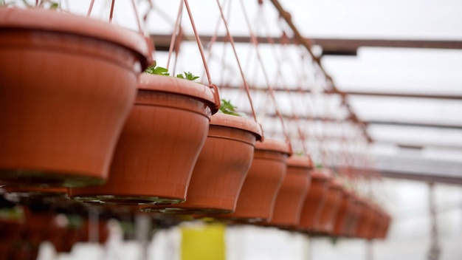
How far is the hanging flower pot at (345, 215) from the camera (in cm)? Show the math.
Endpoints: (350, 191), (338, 236)
Real span ~ 21.1 cm
Span in the image = sqrt((350 - 338)**2 + (236 - 191)**2) = 47 px
Focal length ~ 660 px
Distance = focal length * real span / span in the image = 660 * 21.1 / 47 = 296.3 cm
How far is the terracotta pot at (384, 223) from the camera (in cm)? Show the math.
Endpoints: (385, 211), (378, 238)
Real span ~ 22.4 cm
Span in the image = sqrt((385 - 378)**2 + (238 - 211)**2) = 28 px
Distance = focal length * real span / span in the image = 660 * 22.4 / 28 = 528.0 cm
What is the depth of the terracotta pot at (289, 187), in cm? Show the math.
Endpoints: (303, 155), (283, 225)
Real span ~ 19.7 cm
Span in the image = sqrt((303 - 283)**2 + (225 - 155)**2) = 73 px
Distance = focal length * real span / span in the image = 660 * 19.7 / 73 = 178.1 cm
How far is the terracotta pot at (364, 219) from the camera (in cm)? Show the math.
Endpoints: (370, 201), (360, 237)
Real span ~ 22.7 cm
Span in the image = sqrt((370 - 360)**2 + (237 - 201)**2) = 37 px
Distance = focal length * real span / span in the image = 660 * 22.7 / 37 = 404.9 cm
